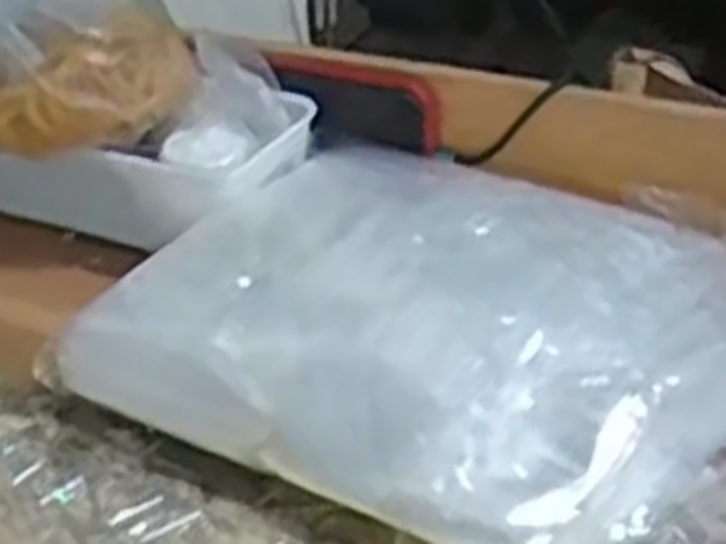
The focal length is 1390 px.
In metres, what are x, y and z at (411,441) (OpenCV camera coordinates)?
(0.018, 0.063, 0.518)

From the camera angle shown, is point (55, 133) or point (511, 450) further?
point (55, 133)

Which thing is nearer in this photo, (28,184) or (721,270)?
(721,270)

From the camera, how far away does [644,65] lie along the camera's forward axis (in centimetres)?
112.7

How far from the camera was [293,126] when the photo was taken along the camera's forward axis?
0.68 m

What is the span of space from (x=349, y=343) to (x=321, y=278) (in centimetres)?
4.2

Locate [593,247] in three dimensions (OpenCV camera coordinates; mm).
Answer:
(97, -10, 584)

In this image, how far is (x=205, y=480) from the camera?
56.2 centimetres

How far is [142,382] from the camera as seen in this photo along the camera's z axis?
57.8 centimetres

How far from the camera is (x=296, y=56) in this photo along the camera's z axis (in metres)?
0.70

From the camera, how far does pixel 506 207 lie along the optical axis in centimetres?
60.9

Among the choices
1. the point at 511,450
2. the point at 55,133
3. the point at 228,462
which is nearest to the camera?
the point at 511,450

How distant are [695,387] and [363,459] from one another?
130 millimetres

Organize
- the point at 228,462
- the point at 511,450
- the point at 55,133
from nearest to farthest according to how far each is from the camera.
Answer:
the point at 511,450 < the point at 228,462 < the point at 55,133

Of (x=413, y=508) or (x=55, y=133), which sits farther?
(x=55, y=133)

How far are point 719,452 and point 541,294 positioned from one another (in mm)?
91

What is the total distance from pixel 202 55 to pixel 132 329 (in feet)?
0.50

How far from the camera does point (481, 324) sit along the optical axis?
53.9 centimetres

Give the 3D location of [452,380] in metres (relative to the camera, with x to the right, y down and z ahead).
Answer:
(0.034, 0.041, 0.524)

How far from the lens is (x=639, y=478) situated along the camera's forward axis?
50.8 cm

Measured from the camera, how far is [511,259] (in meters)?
0.57

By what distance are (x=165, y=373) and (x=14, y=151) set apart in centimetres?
15.5

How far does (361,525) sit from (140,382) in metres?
0.12
